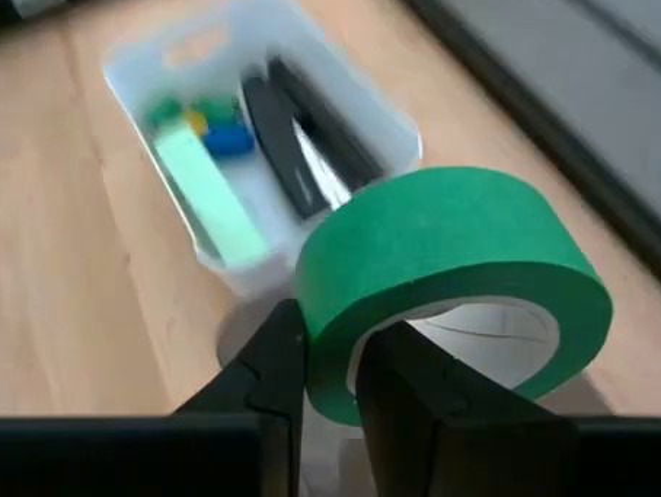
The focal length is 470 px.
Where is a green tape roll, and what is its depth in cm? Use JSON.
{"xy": [452, 277], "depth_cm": 7.9}
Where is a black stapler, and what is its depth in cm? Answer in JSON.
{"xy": [307, 133], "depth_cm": 33.6}
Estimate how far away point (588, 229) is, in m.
0.304
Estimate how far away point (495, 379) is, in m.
0.116
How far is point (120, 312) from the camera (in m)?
0.321
